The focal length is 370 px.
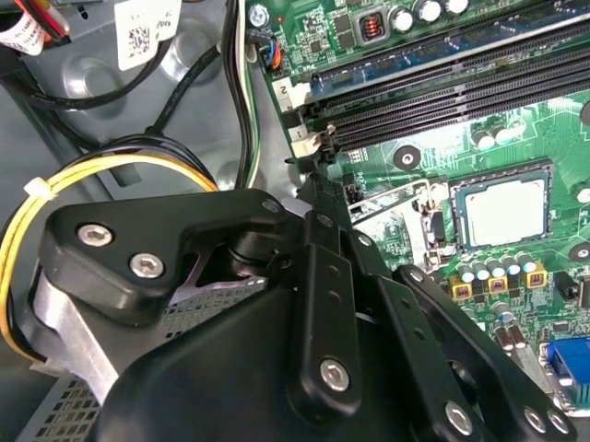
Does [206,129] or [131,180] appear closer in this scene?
[206,129]

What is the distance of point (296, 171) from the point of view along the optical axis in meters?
0.185

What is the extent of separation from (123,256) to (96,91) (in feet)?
0.454

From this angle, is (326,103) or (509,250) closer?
(326,103)

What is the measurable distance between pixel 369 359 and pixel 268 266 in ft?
0.129

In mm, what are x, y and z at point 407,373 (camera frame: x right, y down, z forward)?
(23, 31, 73)

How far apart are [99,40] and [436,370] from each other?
0.181m

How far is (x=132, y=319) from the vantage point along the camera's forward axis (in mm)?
71

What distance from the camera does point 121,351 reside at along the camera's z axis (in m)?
0.068

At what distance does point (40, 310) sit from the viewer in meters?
0.074

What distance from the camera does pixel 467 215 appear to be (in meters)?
0.172

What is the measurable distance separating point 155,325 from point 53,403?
0.291 feet

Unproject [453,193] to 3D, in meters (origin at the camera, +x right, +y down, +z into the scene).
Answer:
(0.074, -0.012, 0.169)

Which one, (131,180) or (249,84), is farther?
(131,180)

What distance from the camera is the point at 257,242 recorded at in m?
0.108

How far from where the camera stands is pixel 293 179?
0.188 meters

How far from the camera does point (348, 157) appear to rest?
0.169m
